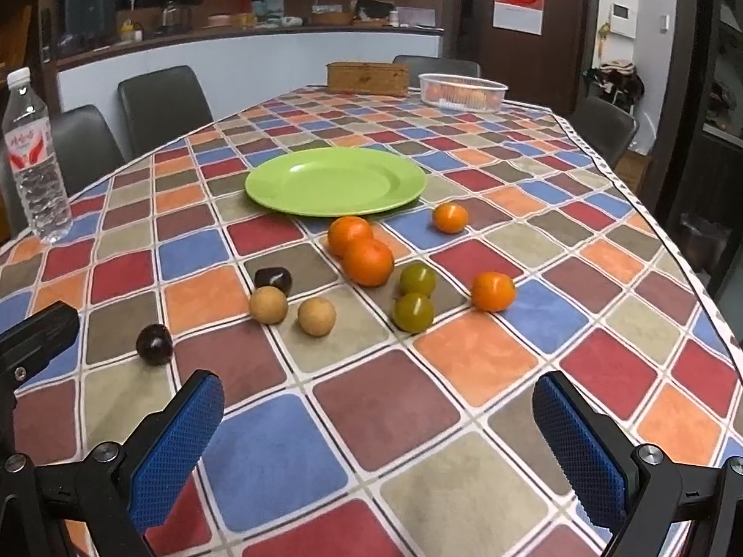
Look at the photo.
- The green plate at pixel (319, 182): which way does the small orange at pixel (493, 290) have to move to get there, right or left?
- left
- With the small orange at pixel (493, 290) as the goal, is the required motion of the brown box at pixel (347, 77) to the left or to the right in the image?
- right
- width of the green tomato at pixel (415, 309) more than 2 in? Write 1 for yes and 0 for no.
- 0
- Hey, can you tell me whether the small orange at pixel (493, 290) is closer to the camera or farther from it than the brown box at pixel (347, 77)?
- closer
